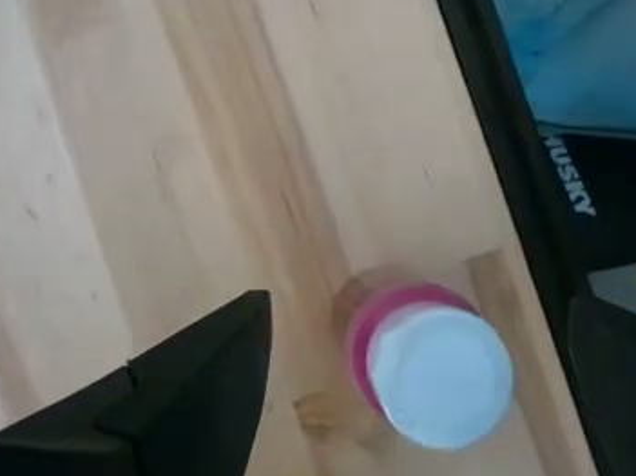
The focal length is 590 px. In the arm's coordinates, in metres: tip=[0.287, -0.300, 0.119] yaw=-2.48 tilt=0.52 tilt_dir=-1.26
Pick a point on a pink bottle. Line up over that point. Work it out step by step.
Pink bottle: at (419, 362)
Spot straight below the gripper: (411, 315)
Error right in the picture ~ 0.000 m
Error up in the picture ~ -0.008 m
Picture right, in the arm's axes = (cos(yaw), sin(yaw)) = (cos(-2.48), sin(-2.48)) = (-0.789, -0.614)
Picture up, in the arm's axes = (-sin(yaw), cos(yaw)) = (0.614, -0.789)
Move = error right * picture right + error up * picture up = 0.000 * (-0.789, -0.614) + (-0.008) * (0.614, -0.789) = (-0.005, 0.006) m
Target = tip + move = (0.287, -0.300) + (-0.005, 0.006) = (0.282, -0.294) m
Length of the move = sqrt((-0.005)**2 + 0.006**2) = 0.008 m
Lined up before the move (within 0.02 m)? 0.008 < 0.02, so yes
